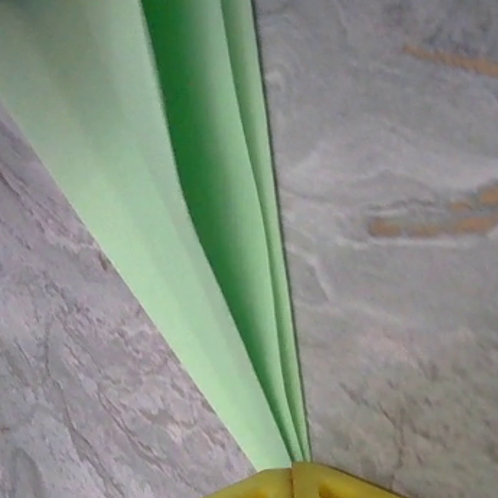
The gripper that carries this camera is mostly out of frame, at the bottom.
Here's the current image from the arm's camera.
In the gripper frame, what's the up/down move from the current aim to the paper at (192, 153)?
A: 2.0 inches up
B: 2.0 inches down
A
What's the remaining forward stroke to the paper at (192, 153)?
A: 3.0 inches
B: 0.9 inches
C: 1.7 inches
B
Which direction, left or right, aligns the end effector with the paper at (192, 153)?
A: left
B: right
A
